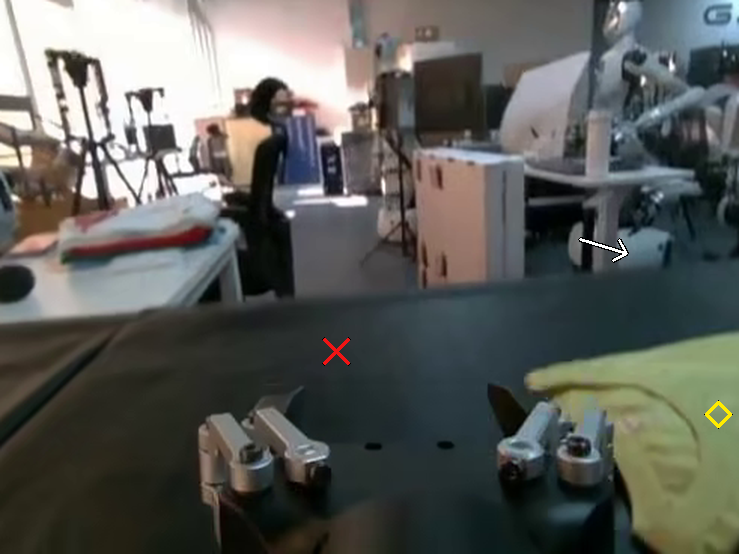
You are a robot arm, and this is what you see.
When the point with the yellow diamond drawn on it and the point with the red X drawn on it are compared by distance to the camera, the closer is the point with the yellow diamond drawn on it.
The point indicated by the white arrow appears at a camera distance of 2.80 m.
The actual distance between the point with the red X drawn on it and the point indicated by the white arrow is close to 2.75 m.
